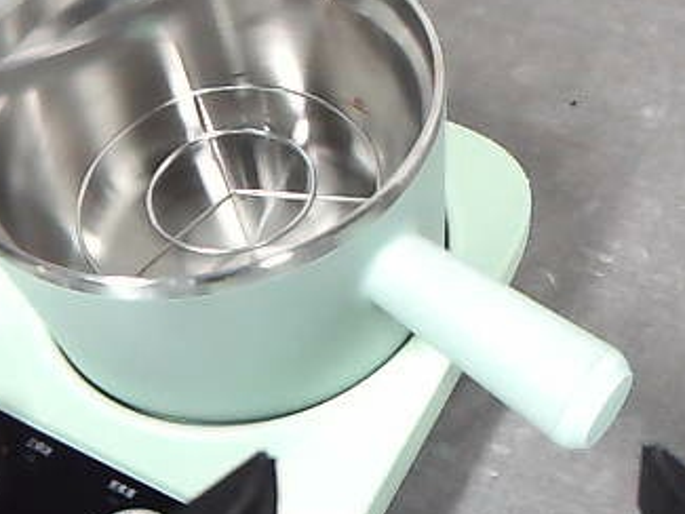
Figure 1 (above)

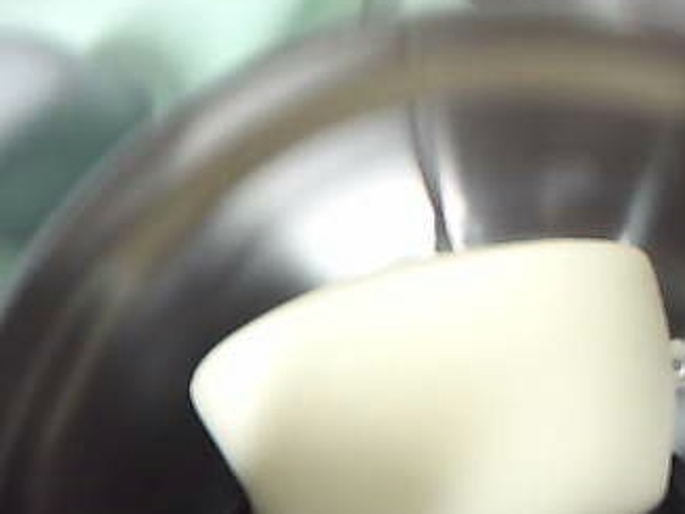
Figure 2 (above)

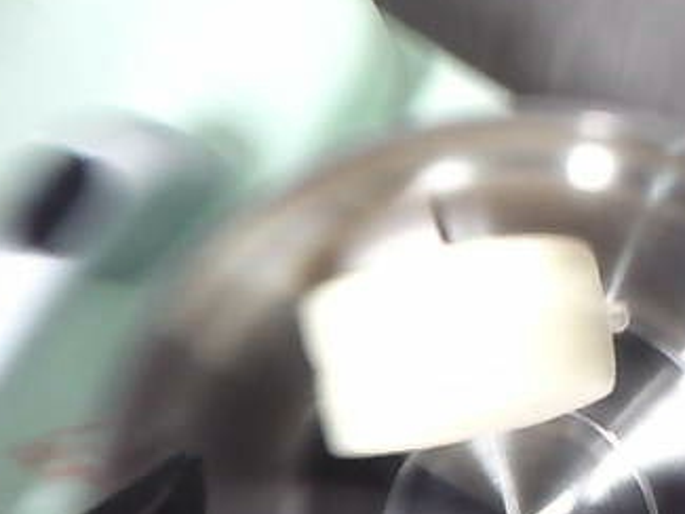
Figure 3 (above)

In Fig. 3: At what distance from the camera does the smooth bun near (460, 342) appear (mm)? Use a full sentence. The camera is separated from the smooth bun near (460, 342) by 166 mm.
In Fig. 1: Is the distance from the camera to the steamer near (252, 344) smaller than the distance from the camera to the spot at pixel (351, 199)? yes
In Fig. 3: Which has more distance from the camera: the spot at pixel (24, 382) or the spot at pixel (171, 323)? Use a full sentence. As for the spot at pixel (171, 323) and the spot at pixel (24, 382), the farther away is the spot at pixel (24, 382).
